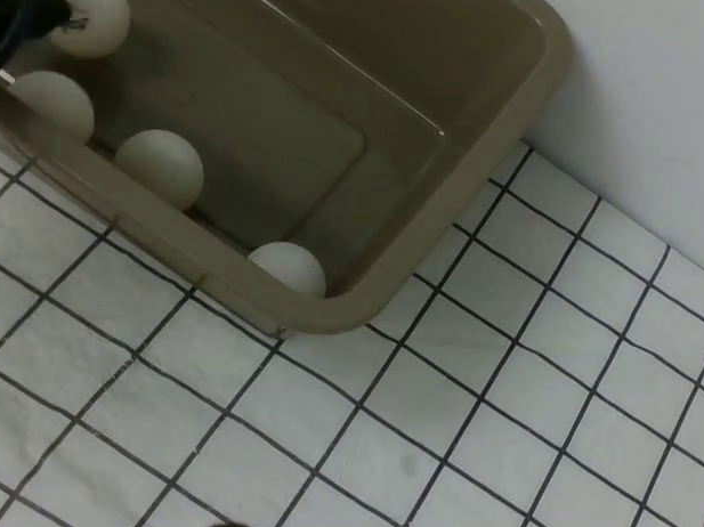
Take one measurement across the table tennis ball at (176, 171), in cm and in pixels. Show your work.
Real size ≈ 3.9 cm
Edges: (130, 138), (202, 189)
Size in the image = √((202 − 130)² + (189 − 138)²) = 88 px
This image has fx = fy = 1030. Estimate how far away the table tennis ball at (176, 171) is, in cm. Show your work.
Depth = focal length × real size / size in the image = 1030 × 3.9 / 88 = 45.6 cm
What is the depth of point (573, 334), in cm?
55.5
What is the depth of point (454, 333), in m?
0.532
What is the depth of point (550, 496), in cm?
51.0
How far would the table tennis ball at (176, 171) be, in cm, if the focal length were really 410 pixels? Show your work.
Depth = focal length × real size / size in the image = 410 × 3.9 / 88 = 18.2 cm
